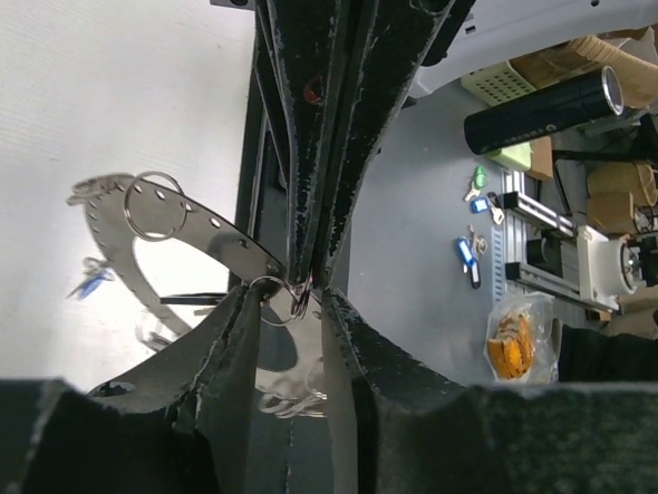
[request] In the real world, how wide is the black cylinder at pixel 581,99? Reply in plain English.
[reply] The breadth of the black cylinder at pixel 581,99 is about 2.5 inches.
